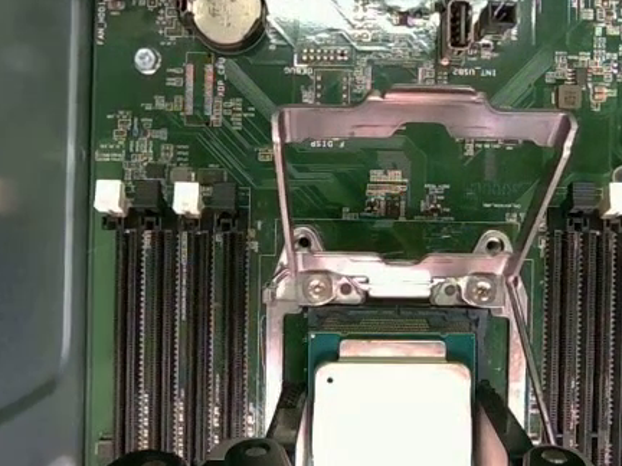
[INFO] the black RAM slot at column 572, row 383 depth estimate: 16.4 cm
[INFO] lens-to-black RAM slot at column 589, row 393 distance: 16.4 cm
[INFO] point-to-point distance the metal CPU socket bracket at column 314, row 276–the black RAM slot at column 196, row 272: 3.4 cm
